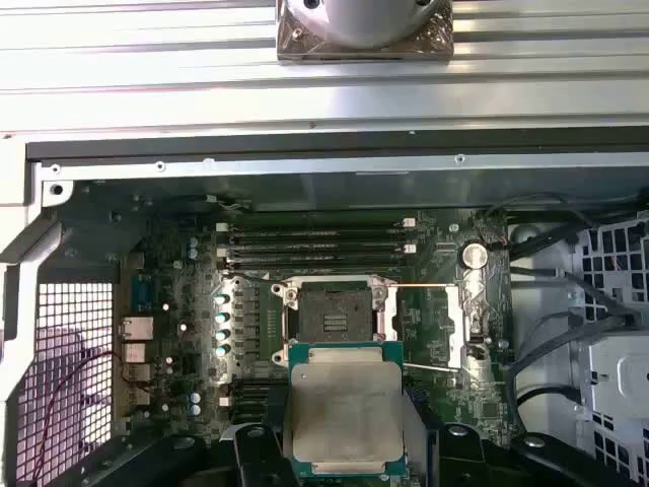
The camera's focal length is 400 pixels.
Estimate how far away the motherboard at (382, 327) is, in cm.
31.7
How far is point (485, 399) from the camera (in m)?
0.318
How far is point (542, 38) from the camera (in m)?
0.363
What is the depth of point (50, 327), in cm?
22.9
